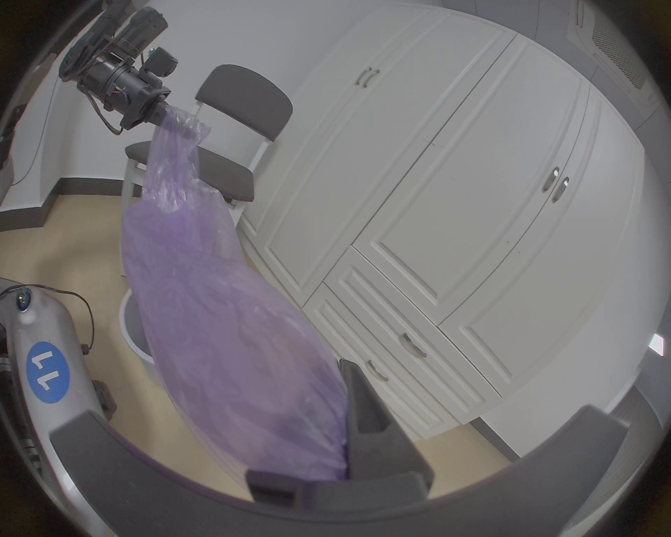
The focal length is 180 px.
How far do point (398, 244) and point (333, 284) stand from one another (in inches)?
11.19

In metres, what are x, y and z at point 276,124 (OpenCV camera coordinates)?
(-0.243, -0.591, 0.600)

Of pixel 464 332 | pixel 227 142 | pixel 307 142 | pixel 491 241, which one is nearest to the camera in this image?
pixel 491 241

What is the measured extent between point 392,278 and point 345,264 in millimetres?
175

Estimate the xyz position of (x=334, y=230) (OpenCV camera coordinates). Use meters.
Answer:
(-0.003, -0.145, 0.670)

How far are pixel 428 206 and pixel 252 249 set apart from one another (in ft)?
2.801

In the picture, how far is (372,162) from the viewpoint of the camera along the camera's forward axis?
574 millimetres

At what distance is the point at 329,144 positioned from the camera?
25.43 inches

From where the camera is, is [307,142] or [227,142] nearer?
[307,142]

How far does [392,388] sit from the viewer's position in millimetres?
600

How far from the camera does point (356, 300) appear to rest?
2.119ft

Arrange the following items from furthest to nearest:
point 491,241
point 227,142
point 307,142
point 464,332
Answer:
point 227,142
point 307,142
point 464,332
point 491,241

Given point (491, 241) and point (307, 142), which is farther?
point (307, 142)

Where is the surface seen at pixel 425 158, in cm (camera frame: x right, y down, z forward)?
(28.7, -35.2, 48.7)

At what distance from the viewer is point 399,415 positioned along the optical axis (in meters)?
0.588

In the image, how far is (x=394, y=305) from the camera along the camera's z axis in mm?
580

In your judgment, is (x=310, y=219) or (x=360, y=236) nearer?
(x=360, y=236)

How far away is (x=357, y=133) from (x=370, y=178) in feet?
0.672

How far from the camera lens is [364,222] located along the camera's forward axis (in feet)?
2.001

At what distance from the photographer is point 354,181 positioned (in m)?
0.613

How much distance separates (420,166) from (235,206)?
57.7 centimetres

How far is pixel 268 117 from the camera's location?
570 millimetres

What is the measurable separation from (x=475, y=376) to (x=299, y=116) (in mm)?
1289
